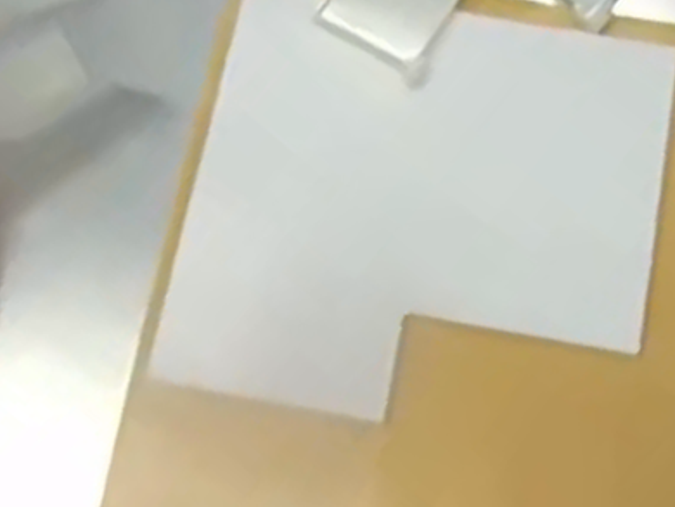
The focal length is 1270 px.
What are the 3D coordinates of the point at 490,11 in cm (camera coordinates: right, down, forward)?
(4.7, -7.4, 38.0)

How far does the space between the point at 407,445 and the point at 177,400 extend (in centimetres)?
6.5

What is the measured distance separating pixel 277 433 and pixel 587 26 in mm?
152

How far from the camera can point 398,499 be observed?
0.348 metres

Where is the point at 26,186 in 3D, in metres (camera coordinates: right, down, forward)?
(-0.088, -0.019, 0.368)

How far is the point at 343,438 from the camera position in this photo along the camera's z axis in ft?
1.159

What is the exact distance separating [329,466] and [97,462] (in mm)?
64

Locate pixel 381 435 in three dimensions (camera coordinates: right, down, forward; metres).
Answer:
(0.012, 0.050, 0.352)

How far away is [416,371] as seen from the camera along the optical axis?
0.356 metres

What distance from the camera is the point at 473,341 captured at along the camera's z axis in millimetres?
358

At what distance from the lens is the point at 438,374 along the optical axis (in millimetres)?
355

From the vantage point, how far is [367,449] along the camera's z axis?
0.352 metres

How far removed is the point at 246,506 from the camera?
1.154 ft

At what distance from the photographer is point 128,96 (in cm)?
39.3

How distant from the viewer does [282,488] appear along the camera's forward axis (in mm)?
352
